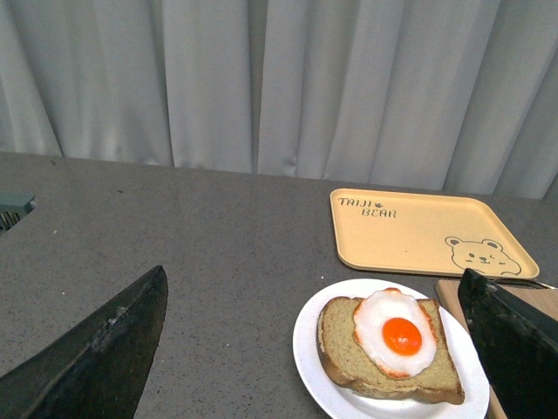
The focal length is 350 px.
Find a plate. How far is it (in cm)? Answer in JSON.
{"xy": [340, 401], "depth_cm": 32.4}
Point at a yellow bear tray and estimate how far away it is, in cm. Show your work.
Location: (392, 231)
Opposite edges: (334, 227), (517, 241)
Apparent size = √((517 - 334)² + (241 - 227)²) = 184 px
Real size ≈ 31.5 cm
Distance from the camera = focal length × real size / apparent size = 350 × 31.5 / 184 = 59.9 cm
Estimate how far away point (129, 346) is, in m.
0.08
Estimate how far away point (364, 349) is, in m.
0.35
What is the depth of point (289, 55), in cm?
61.3
